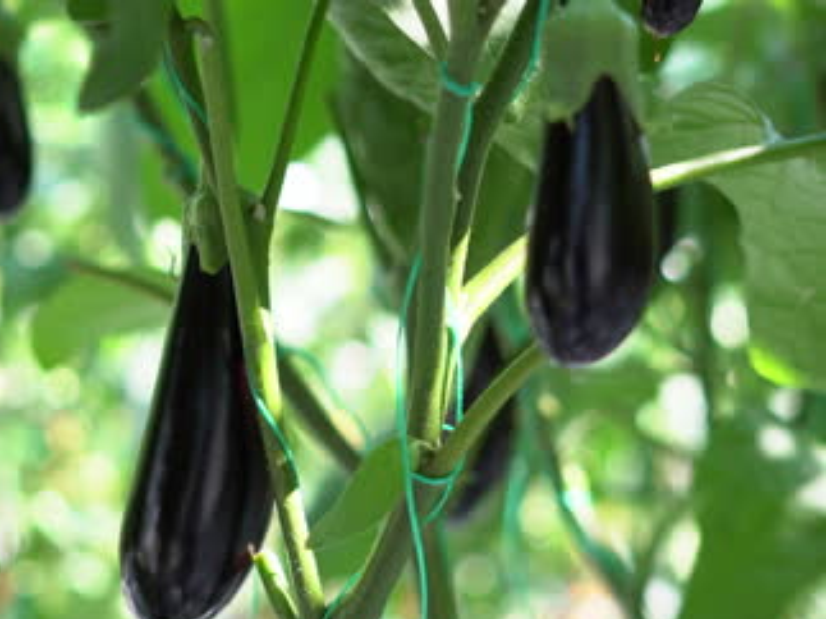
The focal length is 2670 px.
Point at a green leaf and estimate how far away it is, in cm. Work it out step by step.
Position in the image: (384, 149)
Endpoints: (338, 6), (410, 249)
Span in the image = √((410 − 338)² + (249 − 6)²) = 253 px
Physical span ≈ 14.8 cm
Distance = focal length × physical span / span in the image = 2670 × 14.8 / 253 = 156.2 cm
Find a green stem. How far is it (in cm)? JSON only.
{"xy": [257, 331], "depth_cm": 118.8}
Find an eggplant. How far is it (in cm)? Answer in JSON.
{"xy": [198, 469], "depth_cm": 119.0}
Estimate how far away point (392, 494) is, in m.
1.17
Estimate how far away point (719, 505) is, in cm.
107.9
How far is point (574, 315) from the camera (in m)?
1.07
